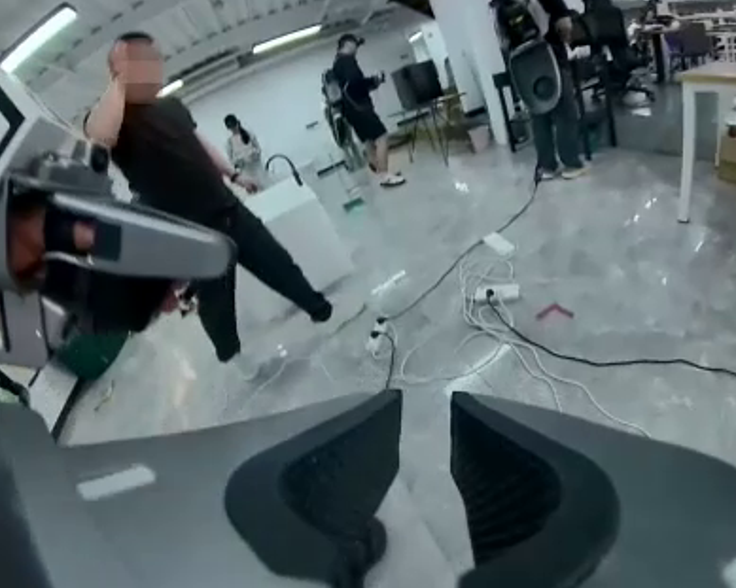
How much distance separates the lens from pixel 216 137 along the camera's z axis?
4.907 meters

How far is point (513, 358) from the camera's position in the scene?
0.955 m

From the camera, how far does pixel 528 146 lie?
8.502ft

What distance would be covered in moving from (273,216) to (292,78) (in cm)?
487.9

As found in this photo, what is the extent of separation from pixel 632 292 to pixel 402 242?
1474 mm

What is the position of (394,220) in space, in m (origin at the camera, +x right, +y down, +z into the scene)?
(0.216, -0.633, 2.403)

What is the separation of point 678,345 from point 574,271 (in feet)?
1.848

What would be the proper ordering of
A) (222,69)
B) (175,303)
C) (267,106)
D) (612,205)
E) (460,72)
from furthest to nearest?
(267,106)
(222,69)
(460,72)
(612,205)
(175,303)

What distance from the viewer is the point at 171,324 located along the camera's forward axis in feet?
9.076

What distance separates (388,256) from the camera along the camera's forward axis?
6.381 ft

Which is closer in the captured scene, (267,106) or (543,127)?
(543,127)

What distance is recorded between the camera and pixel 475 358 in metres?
1.036

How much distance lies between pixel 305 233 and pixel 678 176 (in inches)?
101.33

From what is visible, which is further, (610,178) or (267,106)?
(267,106)

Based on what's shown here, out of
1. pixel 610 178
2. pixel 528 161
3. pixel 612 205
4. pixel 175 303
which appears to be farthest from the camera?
pixel 528 161

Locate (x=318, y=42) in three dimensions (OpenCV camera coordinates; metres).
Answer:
(-1.199, -4.734, 4.353)

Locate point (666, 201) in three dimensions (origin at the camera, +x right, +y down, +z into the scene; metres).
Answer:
(1.732, -0.496, 1.050)

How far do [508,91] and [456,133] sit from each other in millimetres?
1510

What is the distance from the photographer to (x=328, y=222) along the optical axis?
176.9 centimetres

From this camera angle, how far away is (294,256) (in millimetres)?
1799

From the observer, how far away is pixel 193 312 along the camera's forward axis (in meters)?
2.702

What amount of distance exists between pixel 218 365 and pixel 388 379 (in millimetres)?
1212

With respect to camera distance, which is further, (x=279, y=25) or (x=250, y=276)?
(x=279, y=25)
